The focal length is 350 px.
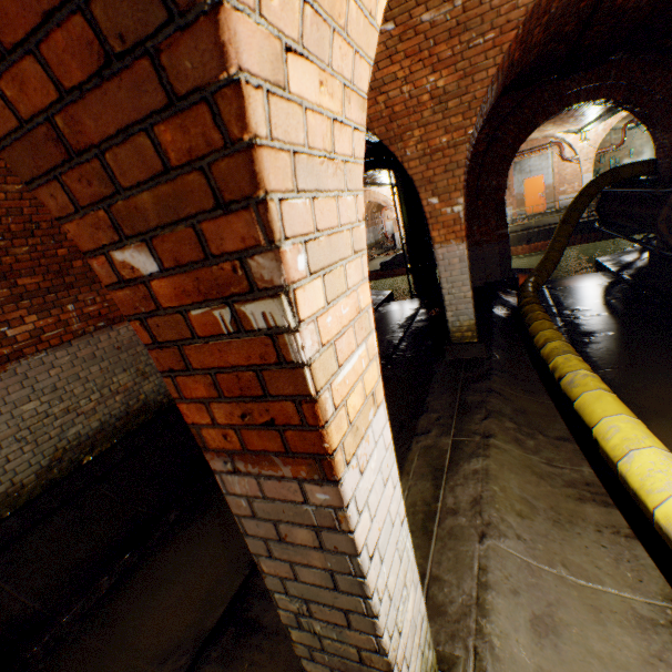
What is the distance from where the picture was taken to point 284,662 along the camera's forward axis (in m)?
2.45

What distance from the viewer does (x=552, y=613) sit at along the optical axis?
2.28 metres

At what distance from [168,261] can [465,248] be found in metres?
5.12

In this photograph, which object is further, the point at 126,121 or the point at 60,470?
the point at 60,470

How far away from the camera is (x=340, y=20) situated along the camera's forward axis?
0.87m

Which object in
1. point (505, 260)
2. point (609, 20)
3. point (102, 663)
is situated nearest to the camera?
point (102, 663)

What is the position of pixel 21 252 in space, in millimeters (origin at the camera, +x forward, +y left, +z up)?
(4337, 3839, 1023)

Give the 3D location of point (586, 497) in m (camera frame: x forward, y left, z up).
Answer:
(3.16, -2.23, -1.44)

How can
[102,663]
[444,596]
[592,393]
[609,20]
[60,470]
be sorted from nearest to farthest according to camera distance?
[444,596], [102,663], [592,393], [60,470], [609,20]

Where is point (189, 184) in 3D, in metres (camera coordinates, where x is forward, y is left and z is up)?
(0.72, 0.30, 0.31)

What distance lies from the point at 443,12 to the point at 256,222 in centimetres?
419

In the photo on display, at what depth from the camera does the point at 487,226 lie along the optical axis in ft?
30.4

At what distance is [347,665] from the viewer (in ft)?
4.32

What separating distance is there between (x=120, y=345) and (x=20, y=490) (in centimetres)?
219

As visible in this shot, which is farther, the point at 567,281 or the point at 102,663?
the point at 567,281

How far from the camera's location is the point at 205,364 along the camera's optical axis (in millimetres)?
967

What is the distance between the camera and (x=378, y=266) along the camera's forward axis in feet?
80.7

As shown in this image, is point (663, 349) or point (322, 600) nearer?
point (322, 600)

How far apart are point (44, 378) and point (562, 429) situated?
644 centimetres

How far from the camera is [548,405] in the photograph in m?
4.53

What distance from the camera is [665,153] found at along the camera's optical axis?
7667mm

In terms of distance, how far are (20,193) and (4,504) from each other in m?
3.61

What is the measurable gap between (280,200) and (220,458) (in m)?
0.82
